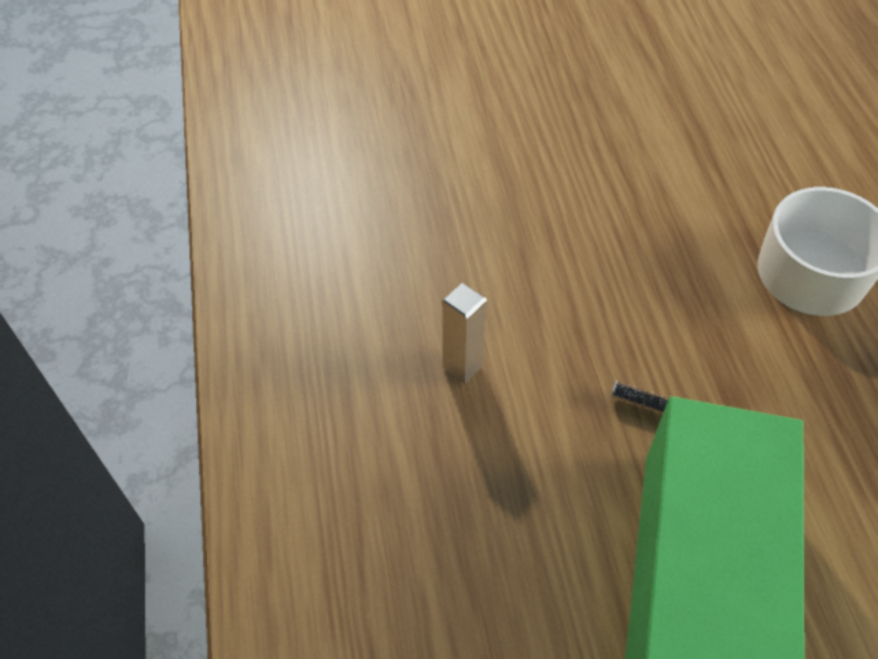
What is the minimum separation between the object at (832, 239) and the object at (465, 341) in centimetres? Approx. 13.7 cm
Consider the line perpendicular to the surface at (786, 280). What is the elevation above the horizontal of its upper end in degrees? Approx. 3°
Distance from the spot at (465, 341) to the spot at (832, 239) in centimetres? Approx. 19.3 cm
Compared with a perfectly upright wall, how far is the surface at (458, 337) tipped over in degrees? Approx. 0°
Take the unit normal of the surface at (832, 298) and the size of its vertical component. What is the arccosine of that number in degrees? Approx. 87°
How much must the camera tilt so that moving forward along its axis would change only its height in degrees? Approx. 35°
